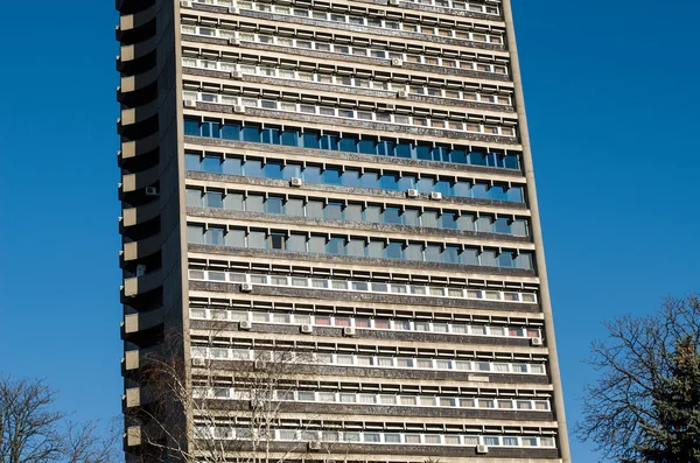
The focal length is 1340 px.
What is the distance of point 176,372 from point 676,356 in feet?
80.9

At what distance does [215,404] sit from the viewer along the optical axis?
70.6 meters

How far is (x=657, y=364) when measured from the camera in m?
62.3

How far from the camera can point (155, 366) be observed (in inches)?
2721

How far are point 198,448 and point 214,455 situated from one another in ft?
19.3

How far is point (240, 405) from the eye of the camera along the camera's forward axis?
6256 cm

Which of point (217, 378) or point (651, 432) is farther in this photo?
point (217, 378)

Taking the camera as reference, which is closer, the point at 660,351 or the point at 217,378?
the point at 660,351

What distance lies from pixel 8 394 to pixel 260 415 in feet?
44.7

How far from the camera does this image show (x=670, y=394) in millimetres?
59469

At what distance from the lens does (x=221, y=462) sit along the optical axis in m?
59.5

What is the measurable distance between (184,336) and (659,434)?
1092 inches

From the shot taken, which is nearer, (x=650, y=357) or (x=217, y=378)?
(x=650, y=357)

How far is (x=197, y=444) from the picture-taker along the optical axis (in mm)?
69250

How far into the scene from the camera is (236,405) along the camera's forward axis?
77.2 metres

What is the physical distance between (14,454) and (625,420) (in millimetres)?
29108

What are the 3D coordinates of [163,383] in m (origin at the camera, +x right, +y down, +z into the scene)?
(-9.97, 8.13, 71.62)

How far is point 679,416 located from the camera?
192 ft

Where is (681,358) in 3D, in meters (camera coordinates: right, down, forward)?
(14.76, 5.66, 59.44)

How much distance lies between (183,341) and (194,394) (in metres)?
6.95

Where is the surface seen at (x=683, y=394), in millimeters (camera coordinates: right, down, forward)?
(14672, 7195, 58875)
